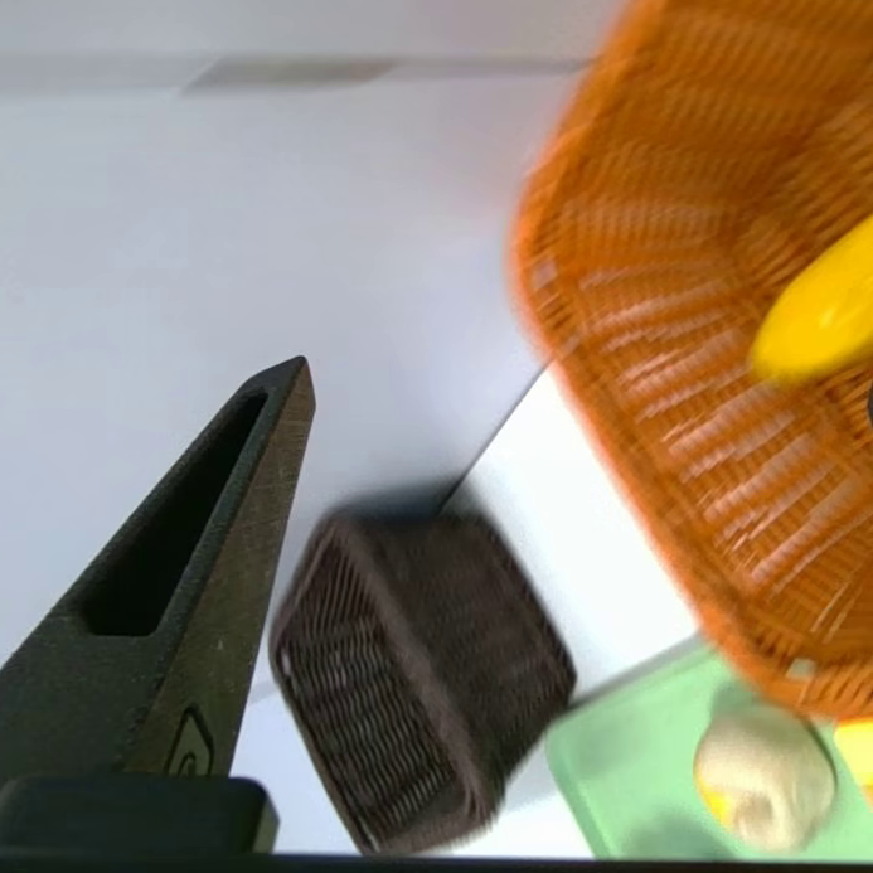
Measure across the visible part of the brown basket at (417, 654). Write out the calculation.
True size ≈ 18.0 cm
Opposite edges: (343, 515), (493, 813)
Apparent size = √((493 − 343)² + (813 − 515)²) = 334 px
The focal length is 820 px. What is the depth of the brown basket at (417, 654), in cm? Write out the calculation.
Distance = focal length × true size ÷ apparent size = 820 × 18.0 ÷ 334 = 44.2 cm
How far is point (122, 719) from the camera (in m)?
0.065
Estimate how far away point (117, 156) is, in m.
0.217
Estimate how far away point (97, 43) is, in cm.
18.8
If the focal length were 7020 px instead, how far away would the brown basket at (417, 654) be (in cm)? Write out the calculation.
Distance = focal length × true size ÷ apparent size = 7020 × 18.0 ÷ 334 = 378.3 cm
